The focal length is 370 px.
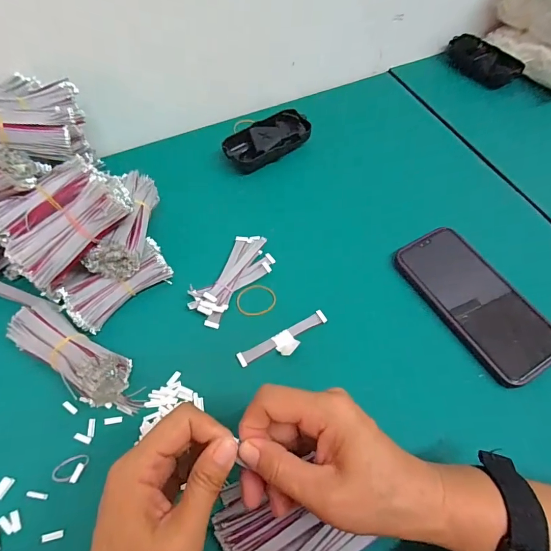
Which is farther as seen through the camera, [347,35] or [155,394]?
[347,35]

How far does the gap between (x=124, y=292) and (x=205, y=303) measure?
2.96 inches

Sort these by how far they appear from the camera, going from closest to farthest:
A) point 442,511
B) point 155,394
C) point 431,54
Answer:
point 442,511, point 155,394, point 431,54

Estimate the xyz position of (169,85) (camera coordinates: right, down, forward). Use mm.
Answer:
(-135, -242, 477)

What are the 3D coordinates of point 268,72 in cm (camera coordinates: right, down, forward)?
(-0.9, -27.3, 49.8)

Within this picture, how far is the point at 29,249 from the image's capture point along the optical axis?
29.2 centimetres

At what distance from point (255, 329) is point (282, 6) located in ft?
1.323

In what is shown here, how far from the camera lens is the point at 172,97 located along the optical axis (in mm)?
484

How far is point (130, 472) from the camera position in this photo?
7.76 inches

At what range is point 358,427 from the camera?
205mm

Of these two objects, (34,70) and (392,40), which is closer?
(34,70)

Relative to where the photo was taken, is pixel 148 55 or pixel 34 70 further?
pixel 148 55

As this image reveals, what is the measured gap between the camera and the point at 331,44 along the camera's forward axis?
1.587ft

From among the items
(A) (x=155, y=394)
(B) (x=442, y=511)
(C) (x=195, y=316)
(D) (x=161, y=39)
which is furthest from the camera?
(D) (x=161, y=39)

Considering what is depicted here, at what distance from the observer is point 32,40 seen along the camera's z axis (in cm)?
37.1

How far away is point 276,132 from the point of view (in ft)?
1.501

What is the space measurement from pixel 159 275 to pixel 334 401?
0.219 m

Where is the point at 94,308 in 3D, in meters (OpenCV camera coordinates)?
(-0.162, 0.030, 0.334)

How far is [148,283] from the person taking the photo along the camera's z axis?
13.97 inches

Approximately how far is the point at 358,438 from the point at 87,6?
0.492 metres

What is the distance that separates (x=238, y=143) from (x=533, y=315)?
14.44 inches

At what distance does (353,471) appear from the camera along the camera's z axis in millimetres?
196

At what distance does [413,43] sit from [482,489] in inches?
22.77
